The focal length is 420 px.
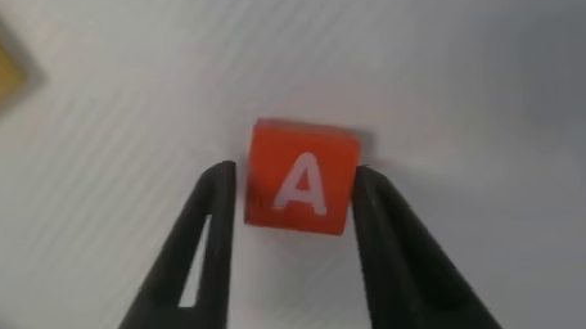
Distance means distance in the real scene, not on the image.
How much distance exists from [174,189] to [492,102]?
0.10 metres

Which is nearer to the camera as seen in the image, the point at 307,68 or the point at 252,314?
the point at 307,68

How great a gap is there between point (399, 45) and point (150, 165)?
8.4 cm

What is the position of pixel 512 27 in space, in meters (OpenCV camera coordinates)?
(0.061, -0.038, 0.125)

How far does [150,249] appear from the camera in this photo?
14.0 cm

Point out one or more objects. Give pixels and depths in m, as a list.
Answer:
- block [301, 180]: 0.119 m

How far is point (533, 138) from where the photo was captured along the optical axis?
0.441ft

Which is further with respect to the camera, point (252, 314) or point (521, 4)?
point (252, 314)

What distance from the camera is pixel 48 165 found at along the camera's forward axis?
0.13m

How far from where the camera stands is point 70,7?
4.66 inches

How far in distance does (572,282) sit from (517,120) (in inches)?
2.51

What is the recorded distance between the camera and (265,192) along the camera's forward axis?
0.12 m

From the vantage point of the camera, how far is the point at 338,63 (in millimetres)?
126

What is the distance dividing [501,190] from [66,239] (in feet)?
0.48

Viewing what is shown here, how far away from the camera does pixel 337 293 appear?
0.15 metres

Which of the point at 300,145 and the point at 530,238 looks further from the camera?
the point at 530,238

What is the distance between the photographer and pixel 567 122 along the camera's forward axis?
134mm

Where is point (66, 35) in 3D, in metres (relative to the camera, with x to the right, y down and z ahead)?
(-0.067, -0.038, 0.120)
